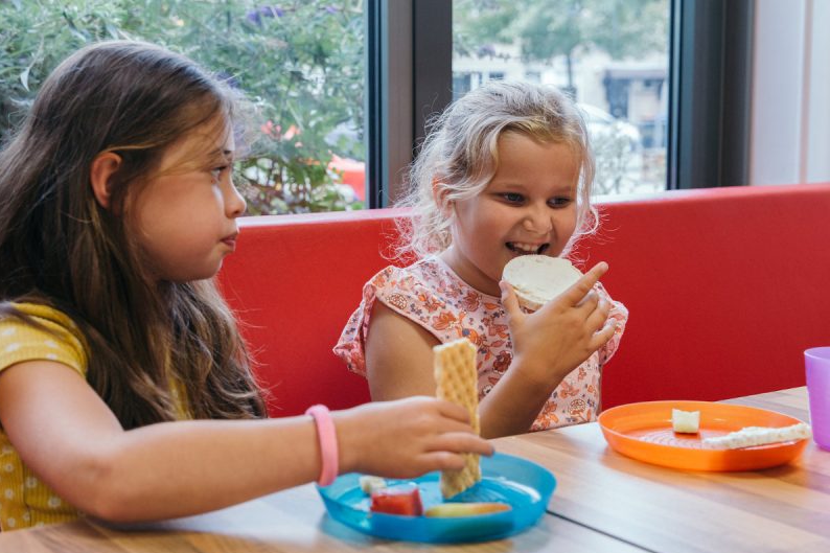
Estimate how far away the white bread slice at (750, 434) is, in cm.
114.6
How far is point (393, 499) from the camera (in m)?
0.964
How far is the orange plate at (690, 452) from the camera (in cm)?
126.2
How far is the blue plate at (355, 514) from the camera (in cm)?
99.2
